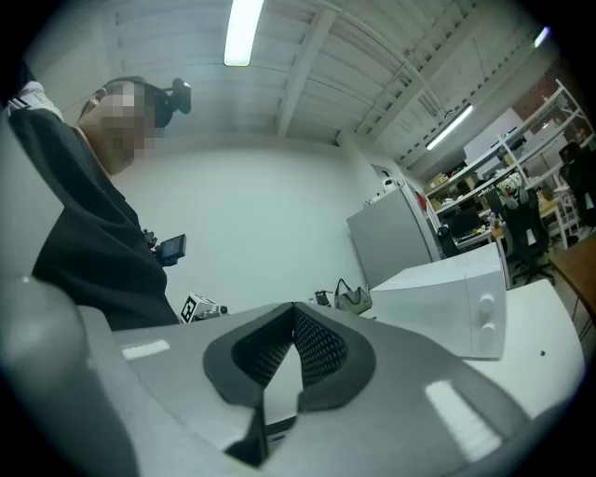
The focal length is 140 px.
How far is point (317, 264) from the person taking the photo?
40.52 inches

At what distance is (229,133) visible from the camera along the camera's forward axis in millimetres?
1254

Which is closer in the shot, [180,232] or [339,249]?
[180,232]

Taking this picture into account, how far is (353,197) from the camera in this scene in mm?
1443

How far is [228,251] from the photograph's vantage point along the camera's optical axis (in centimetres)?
86.5

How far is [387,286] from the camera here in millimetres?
476

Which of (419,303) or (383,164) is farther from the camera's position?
(383,164)

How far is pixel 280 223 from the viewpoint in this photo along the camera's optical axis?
1.057 metres

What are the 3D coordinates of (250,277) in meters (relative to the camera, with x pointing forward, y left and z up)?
(0.850, 0.297, -0.258)

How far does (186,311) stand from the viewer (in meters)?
0.243

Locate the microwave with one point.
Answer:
(456, 298)

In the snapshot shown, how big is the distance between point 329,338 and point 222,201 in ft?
3.648

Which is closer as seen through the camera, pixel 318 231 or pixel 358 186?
pixel 318 231

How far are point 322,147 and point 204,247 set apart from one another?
5.657 feet

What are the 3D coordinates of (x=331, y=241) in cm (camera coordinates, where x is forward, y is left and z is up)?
(114.7, -28.4, -4.6)

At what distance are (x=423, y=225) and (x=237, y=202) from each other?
123.0cm

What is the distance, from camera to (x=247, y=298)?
79.8 cm

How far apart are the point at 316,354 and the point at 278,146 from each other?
1688 mm
